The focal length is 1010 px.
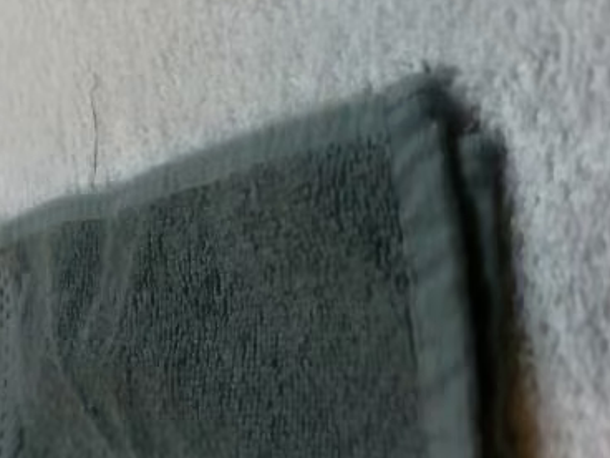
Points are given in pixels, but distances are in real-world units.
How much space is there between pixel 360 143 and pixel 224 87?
6.4cm

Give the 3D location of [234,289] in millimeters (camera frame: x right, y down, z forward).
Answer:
(-16, 14, 234)

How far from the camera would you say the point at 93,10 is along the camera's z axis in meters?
0.298

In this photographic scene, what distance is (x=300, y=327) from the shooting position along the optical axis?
216 millimetres

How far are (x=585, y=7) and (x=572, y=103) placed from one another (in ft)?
0.049

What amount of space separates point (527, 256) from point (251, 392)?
0.083 m

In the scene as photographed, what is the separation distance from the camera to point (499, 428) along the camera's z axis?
0.606ft

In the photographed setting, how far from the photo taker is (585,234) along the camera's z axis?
16.6 centimetres

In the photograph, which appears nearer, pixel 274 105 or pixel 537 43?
pixel 537 43

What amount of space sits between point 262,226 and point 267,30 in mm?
45

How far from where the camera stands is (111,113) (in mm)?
297

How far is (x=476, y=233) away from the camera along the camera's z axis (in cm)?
18.1

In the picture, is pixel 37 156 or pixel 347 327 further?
pixel 37 156

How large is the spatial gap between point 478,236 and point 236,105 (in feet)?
0.281

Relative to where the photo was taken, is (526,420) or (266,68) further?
(266,68)

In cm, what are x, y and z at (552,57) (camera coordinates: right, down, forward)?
(4.1, -2.8, 16.9)

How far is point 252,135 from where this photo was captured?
0.239m

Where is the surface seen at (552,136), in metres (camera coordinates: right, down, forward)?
(0.042, -0.015, 0.170)

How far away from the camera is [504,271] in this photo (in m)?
0.181

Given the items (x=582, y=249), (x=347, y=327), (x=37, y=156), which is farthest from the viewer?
(x=37, y=156)

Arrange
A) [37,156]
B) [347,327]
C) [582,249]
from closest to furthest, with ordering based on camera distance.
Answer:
[582,249]
[347,327]
[37,156]

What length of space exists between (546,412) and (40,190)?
0.218 m

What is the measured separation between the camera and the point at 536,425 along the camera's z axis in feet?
0.587
